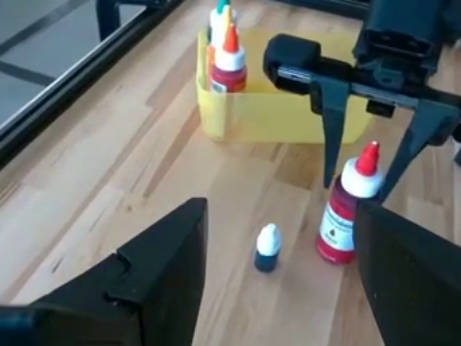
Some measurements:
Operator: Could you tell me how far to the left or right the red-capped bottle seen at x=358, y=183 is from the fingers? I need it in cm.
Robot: Right: 6.6 cm
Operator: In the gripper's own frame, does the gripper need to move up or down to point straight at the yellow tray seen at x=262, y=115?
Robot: Down
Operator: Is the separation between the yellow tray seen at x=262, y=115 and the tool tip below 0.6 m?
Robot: Yes
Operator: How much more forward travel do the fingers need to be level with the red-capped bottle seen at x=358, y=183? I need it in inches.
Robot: Around 7.2 in
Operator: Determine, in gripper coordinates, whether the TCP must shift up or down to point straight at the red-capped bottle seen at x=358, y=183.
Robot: Down
